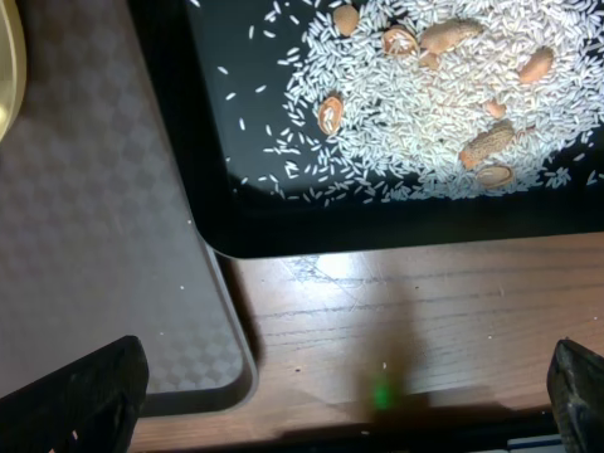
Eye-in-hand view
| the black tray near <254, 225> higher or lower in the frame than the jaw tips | higher |
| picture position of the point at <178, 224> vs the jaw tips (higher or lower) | higher |
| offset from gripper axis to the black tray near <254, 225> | left by 5.5 cm; down by 3.5 cm |
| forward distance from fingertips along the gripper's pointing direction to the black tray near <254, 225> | 15.8 cm |
